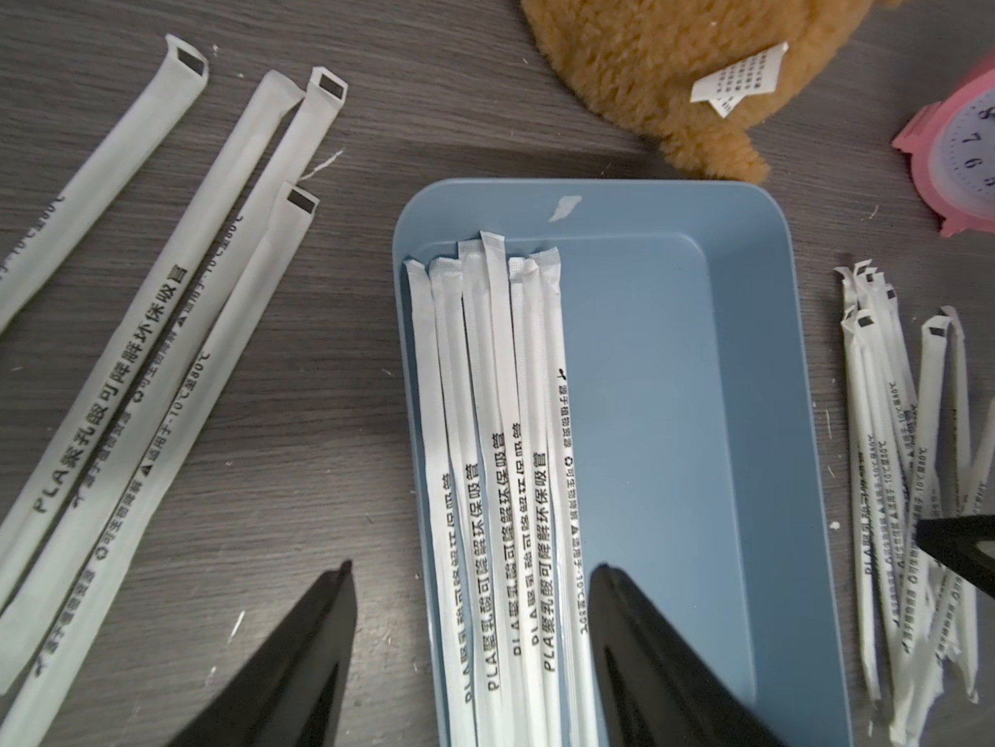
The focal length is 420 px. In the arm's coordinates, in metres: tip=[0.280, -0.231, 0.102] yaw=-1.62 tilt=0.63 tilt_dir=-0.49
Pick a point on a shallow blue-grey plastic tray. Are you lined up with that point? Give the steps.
Shallow blue-grey plastic tray: at (699, 488)
Going straight down, the gripper lands at: (401, 507)
Gap right in the picture ~ 0.152 m
Gap up in the picture ~ 0.000 m
Picture right, in the arm's axes = (cos(yaw), sin(yaw)) = (cos(-1.62), sin(-1.62)) = (-0.049, -0.999)
Picture up, in the arm's axes = (-sin(yaw), cos(yaw)) = (0.999, -0.049)
Move = gap right * picture right + gap up * picture up = 0.152 * (-0.049, -0.999) + 0.000 * (0.999, -0.049) = (-0.007, -0.152) m
Goal = tip + move = (0.280, -0.231) + (-0.007, -0.152) = (0.273, -0.383) m
Length of the move = sqrt((-0.007)**2 + (-0.152)**2) = 0.152 m
Lined up (within 0.02 m)? 0.152 >= 0.02, so no
